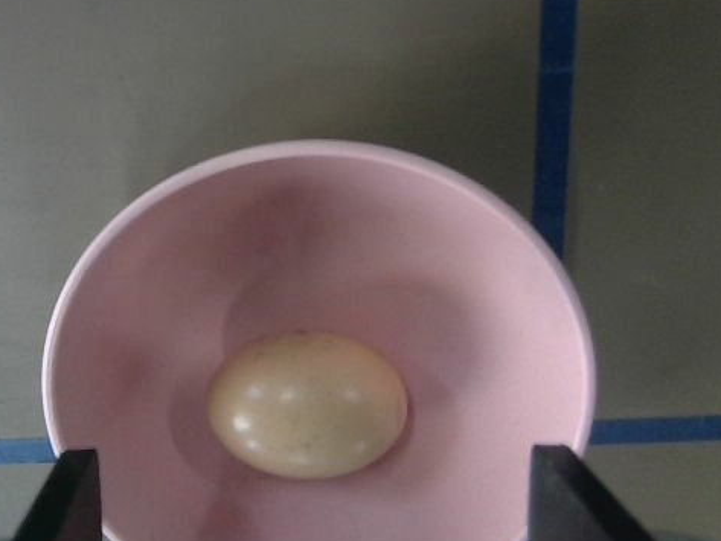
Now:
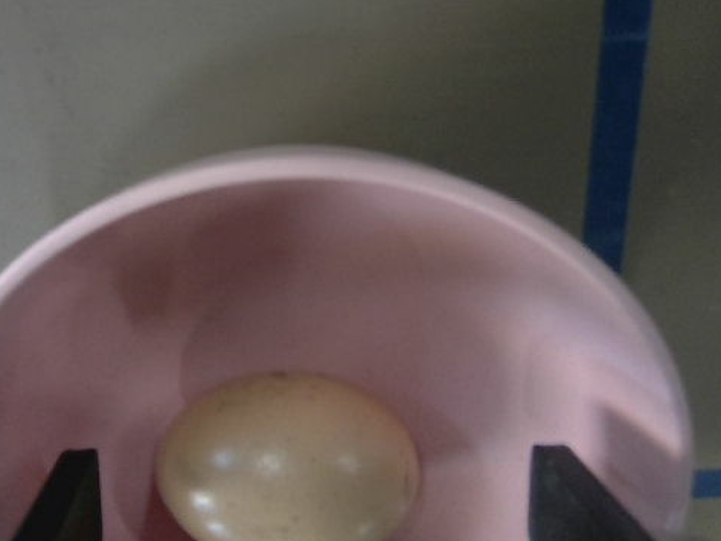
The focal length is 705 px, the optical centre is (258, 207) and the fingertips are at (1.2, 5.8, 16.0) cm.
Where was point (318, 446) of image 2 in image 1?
[332, 384]
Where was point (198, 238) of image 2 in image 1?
[242, 210]
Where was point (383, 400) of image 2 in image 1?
[381, 355]
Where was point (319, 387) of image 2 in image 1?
[332, 341]
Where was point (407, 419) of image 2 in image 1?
[398, 366]
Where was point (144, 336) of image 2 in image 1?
[198, 298]
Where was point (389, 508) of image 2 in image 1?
[384, 430]
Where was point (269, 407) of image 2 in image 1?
[294, 355]
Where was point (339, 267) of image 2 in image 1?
[347, 242]
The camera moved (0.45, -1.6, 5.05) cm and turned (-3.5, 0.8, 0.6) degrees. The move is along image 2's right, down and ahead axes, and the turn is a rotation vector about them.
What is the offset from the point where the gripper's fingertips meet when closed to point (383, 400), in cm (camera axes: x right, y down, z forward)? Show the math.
Same point in image 1: (381, 355)
Lens distortion: small
Without the rotation = (381, 355) rotated by (3.5, -0.8, -0.6) degrees = (371, 309)
Disparity in y = 309 - 400 = -91 px
Pixels from centre = 309 - 207 = 102 px
Depth = (focal length * move down - pixels from centre * move ahead) / disparity = (705 * (-1.6) - 102 * 5.05) / (-91) = (-1128 - 515.1) / (-91) = -1643.1 / (-91) = 18.1 cm
Right of the camera = (x - centre x) * depth / focal length = (383 - 258) * 18.1 / 705 = 3.2 cm
Down from the camera = (y - centre y) * depth / focal length = (400 - 207) * 18.1 / 705 = 5.0 cm
From the fingertips = (right, down, depth) - fingertips = (3.2, 5.0, 18.1) - (1.2, 5.8, 16.0) = (2.0, -0.8, 2.1) cm
Between the fingers? no
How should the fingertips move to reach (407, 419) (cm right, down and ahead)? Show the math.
Same point in image 1: (398, 366)
Lens distortion: small
Without the rotation = (398, 366) rotated by (3.5, -0.8, -0.6) degrees = (388, 320)
Disparity in y = 320 - 419 = -99 px
Pixels from centre = 320 - 207 = 113 px
Depth = (focal length * move down - pixels from centre * move ahead) / disparity = (705 * (-1.6) - 113 * 5.05) / (-99) = (-1128 - 570.65) / (-99) = -1698.65 / (-99) = 17.2 cm
Right of the camera = (x - centre x) * depth / focal length = (407 - 258) * 17.2 / 705 = 3.6 cm
Down from the camera = (y - centre y) * depth / focal length = (419 - 207) * 17.2 / 705 = 5.2 cm
From the fingertips = (right, down, depth) - fingertips = (3.6, 5.2, 17.2) - (1.2, 5.8, 16.0) = (2.4, -0.6, 1.2) cm
Between the fingers? maybe
